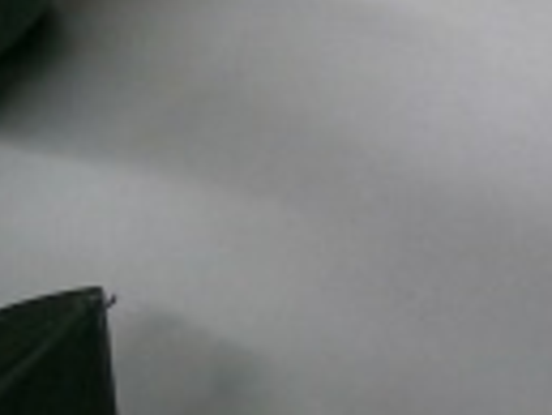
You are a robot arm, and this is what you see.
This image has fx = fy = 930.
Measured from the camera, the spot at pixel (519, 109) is 120 mm away.
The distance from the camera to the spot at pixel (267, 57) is 133 mm.
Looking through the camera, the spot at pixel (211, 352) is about 114 mm away.
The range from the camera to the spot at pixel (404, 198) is 119 mm.
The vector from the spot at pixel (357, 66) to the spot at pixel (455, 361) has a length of 45 mm.
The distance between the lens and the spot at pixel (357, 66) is 129 mm.
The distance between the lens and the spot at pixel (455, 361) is 107 mm.
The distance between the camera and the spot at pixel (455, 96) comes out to 122 mm.
